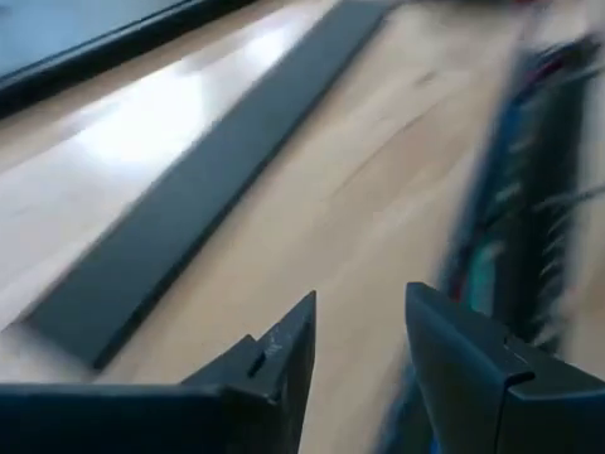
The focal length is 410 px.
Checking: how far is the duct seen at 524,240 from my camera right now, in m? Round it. roughly 0.23 m
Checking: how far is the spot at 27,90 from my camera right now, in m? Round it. roughly 0.32 m
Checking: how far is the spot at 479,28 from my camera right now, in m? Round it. roughly 0.38 m
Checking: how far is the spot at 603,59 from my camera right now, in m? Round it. roughly 0.35 m
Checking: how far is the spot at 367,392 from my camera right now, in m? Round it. roughly 0.18 m
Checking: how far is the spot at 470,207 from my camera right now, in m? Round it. roughly 0.25 m
